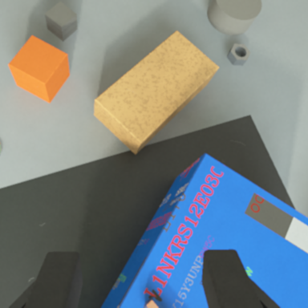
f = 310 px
1. Estimate how far the cube @ (40, 68) lies from the block @ (61, 21) in the physical scene.
0.063 m.
2. which is nearer, the cube @ (40, 68) or the cylinder @ (232, 15)
The cube.
3. Estimate the distance that separates the nut @ (240, 50) and the cylinder @ (232, 15).
0.036 m.
4. Say the depth of the box @ (154, 91).
0.267 m.
5. Range to the block @ (61, 21)?
0.283 m.
6. What depth does the camera see the nut @ (240, 50) at?
0.334 m.
7. What's the distance from my viewpoint to the surface at (58, 81)?
0.272 m.
8. If I drew a straight line from the surface at (69, 74) to the box @ (154, 91), how long would it be?
0.087 m.
